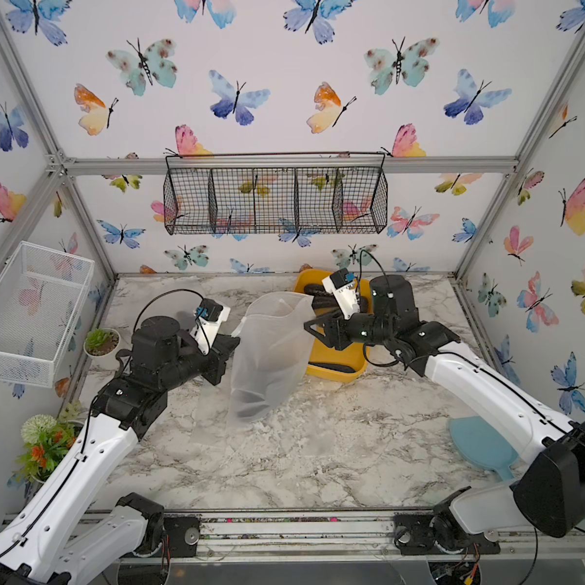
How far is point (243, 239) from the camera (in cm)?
116.8
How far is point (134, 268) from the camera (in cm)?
125.0
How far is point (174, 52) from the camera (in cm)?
78.4
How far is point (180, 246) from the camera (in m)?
1.19
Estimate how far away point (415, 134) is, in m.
0.92
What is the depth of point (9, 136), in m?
0.81
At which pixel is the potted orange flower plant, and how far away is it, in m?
(46, 441), 0.697 m
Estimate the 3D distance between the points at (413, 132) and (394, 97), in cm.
10.8
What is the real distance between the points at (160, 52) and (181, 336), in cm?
63.1
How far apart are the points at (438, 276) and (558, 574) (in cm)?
81.6
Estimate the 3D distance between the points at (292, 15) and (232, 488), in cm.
99.5
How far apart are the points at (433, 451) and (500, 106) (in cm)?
82.3
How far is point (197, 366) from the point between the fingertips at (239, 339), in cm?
12.5
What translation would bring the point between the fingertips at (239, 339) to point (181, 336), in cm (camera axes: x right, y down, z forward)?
-7.5, -1.7, -16.2
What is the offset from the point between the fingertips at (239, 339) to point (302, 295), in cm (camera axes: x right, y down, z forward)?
13.4, -8.9, 8.5
